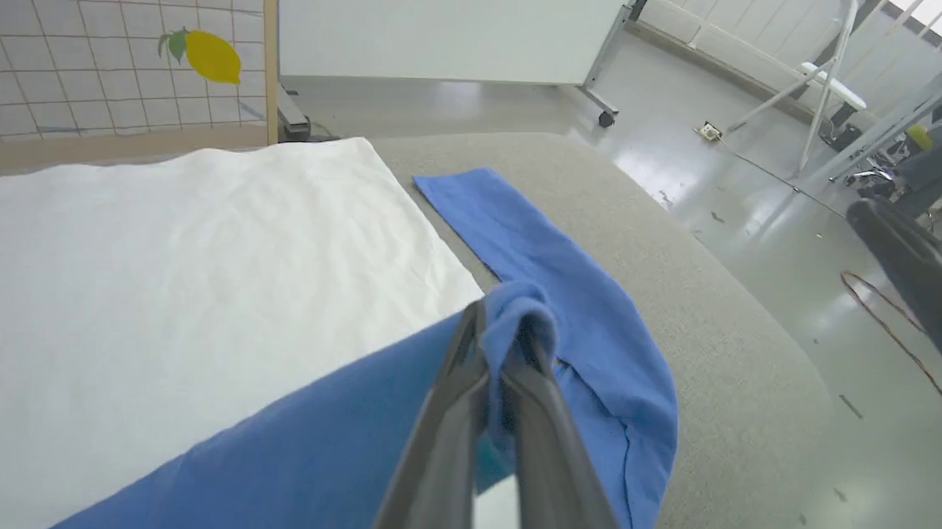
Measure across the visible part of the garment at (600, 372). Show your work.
True span ≈ 31.5 cm
Endpoints: (480, 168), (666, 484)
Span in the image = √((666 - 480)² + (484 - 168)²) = 367 px
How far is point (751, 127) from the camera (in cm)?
243.9
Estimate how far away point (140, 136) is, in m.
0.71
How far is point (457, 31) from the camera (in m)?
1.11
